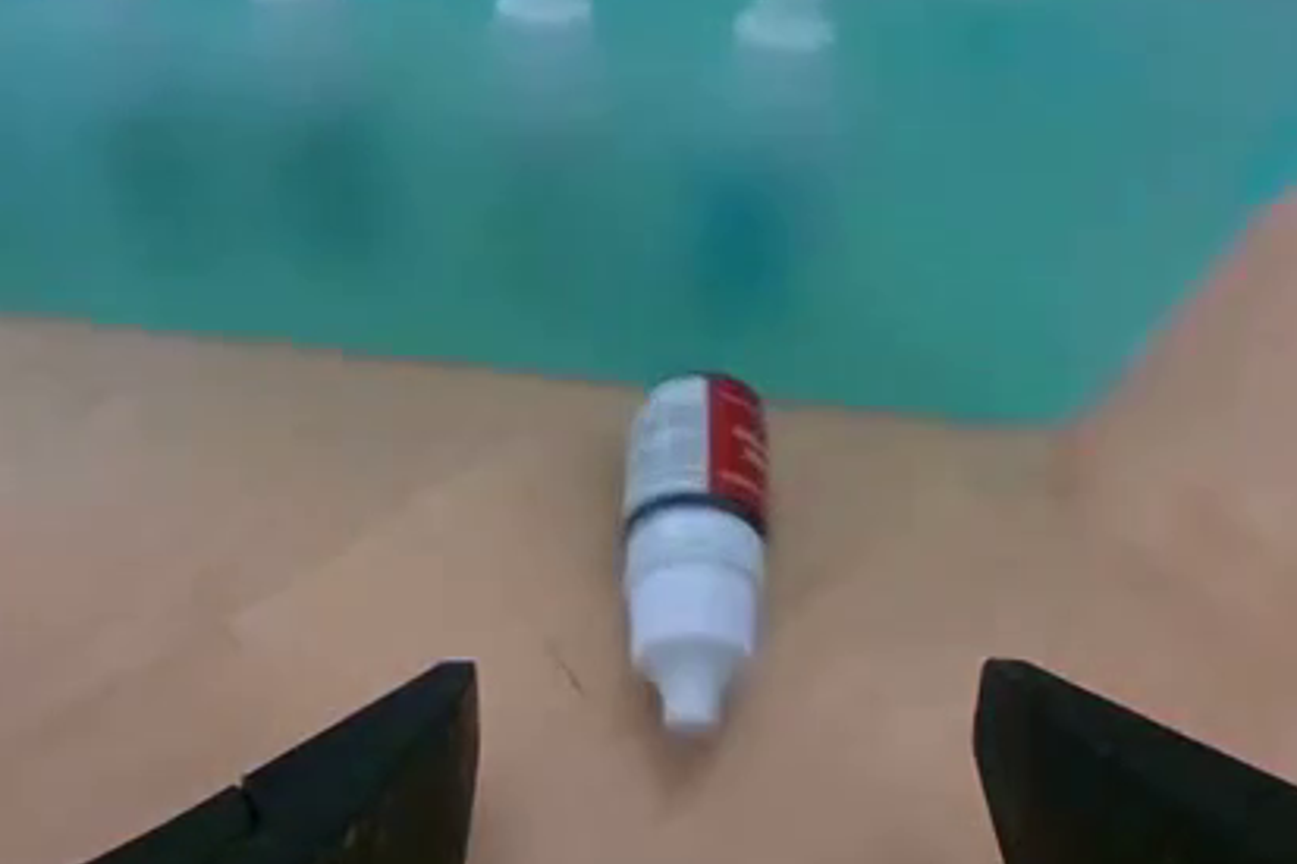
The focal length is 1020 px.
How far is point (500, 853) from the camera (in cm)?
11.6
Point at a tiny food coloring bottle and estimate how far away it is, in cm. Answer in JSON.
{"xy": [695, 516], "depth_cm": 12.2}
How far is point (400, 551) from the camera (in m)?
0.140
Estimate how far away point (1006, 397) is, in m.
0.153
